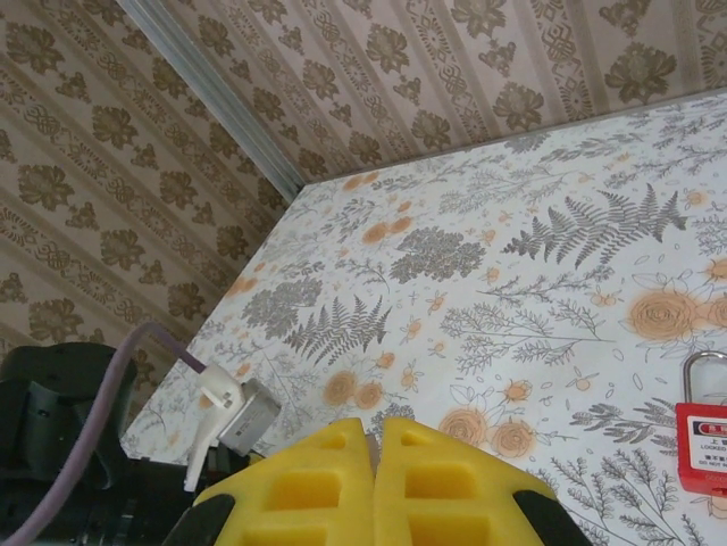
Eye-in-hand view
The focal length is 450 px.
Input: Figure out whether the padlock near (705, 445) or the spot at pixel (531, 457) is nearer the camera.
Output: padlock near (705, 445)
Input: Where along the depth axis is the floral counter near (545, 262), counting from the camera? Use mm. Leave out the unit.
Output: 415
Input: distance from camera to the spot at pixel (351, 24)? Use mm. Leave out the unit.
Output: 605
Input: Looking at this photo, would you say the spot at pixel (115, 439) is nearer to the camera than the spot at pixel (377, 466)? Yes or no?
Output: No.
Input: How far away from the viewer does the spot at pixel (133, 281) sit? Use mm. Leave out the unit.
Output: 721
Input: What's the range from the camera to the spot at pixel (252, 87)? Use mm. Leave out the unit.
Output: 787
